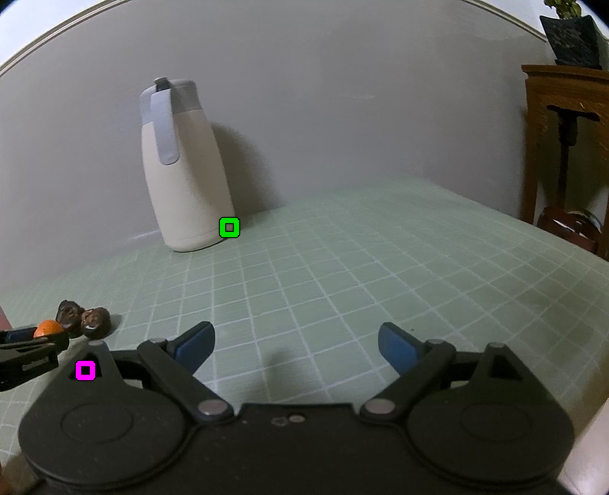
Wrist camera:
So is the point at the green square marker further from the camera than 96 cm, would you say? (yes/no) No
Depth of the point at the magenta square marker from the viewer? 6.7 cm
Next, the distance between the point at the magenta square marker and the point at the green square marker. 38.5 cm
